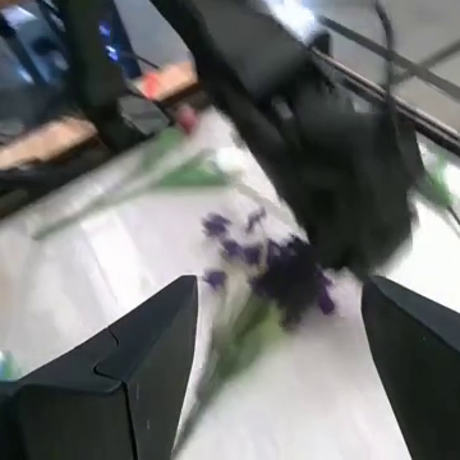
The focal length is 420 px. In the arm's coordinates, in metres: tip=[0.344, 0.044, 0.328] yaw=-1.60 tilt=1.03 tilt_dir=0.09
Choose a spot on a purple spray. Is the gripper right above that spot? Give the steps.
Purple spray: at (284, 276)
Where the gripper would land: below the picture
Error right in the picture ≈ -0.033 m
Error up in the picture ≈ 0.199 m
Picture right, in the arm's axes = (cos(yaw), sin(yaw)) = (cos(-1.60), sin(-1.60)) = (-0.029, -1.000)
Picture up, in the arm's axes = (-sin(yaw), cos(yaw)) = (1.000, -0.029)
Move = error right · picture right + error up · picture up = -0.033 · (-0.029, -1.000) + 0.199 · (1.000, -0.029) = (0.200, 0.027) m
Target = tip + move = (0.344, 0.044) + (0.200, 0.027) = (0.544, 0.071) m
Length of the move = √(0.200² + 0.027²) = 0.202 m
Lined up (within 0.02 m)? 0.202 ≥ 0.02, so no
